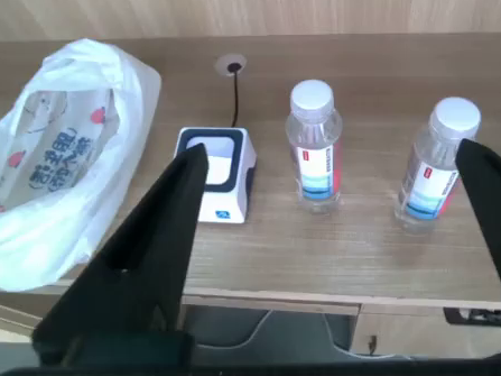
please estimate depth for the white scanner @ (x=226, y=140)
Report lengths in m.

roughly 0.494 m

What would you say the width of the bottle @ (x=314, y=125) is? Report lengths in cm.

roughly 5.0 cm

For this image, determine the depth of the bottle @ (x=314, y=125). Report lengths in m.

roughly 0.361 m

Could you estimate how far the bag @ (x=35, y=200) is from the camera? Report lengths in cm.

roughly 41.9 cm

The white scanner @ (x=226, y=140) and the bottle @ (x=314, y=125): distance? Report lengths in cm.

roughly 17.5 cm

